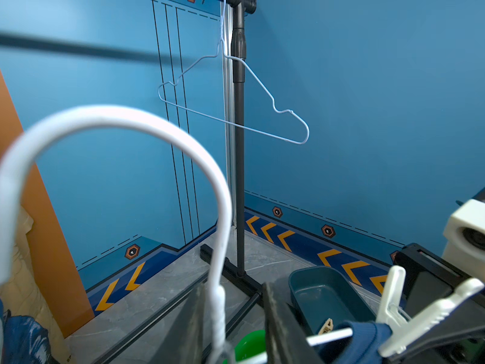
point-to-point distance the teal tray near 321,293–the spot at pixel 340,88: 555 mm.
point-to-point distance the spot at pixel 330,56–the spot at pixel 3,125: 742 mm.
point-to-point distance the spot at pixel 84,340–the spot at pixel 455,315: 704 mm.
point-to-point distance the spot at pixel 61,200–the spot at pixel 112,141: 171 mm.
